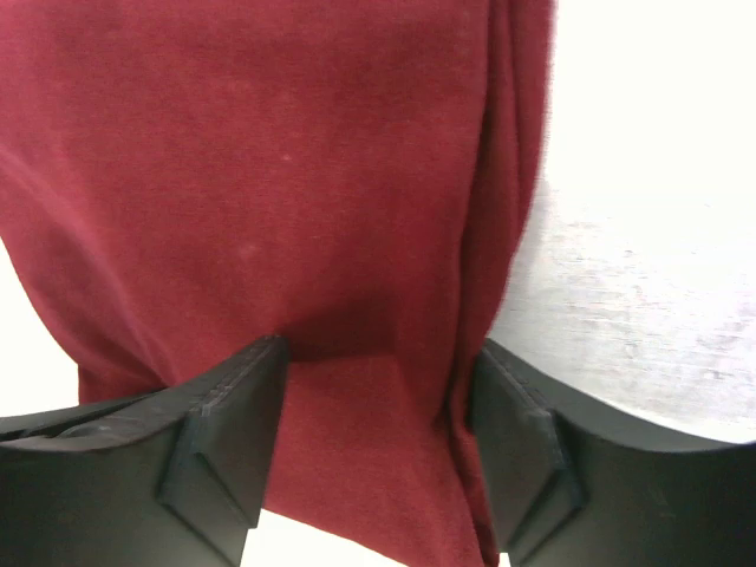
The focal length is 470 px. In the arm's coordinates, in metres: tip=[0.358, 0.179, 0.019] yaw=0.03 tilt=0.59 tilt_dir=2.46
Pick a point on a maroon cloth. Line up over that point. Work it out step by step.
Maroon cloth: at (229, 171)
Spot straight below the gripper: (366, 340)
Gap right in the picture ≈ -0.046 m
Gap up in the picture ≈ 0.049 m
Picture right, in the arm's axes = (cos(yaw), sin(yaw)) = (cos(0.03), sin(0.03)) = (1.000, 0.030)
Picture up, in the arm's axes = (-sin(yaw), cos(yaw)) = (-0.030, 1.000)
Move = gap right × picture right + gap up × picture up = -0.046 × (1.000, 0.030) + 0.049 × (-0.030, 1.000) = (-0.047, 0.048) m
New position = tip + move = (0.358, 0.179) + (-0.047, 0.048) = (0.311, 0.227) m
Length of the move = √((-0.047)² + 0.048²) = 0.067 m
Lined up before moving (within 0.02 m)? 0.067 ≥ 0.02, so no
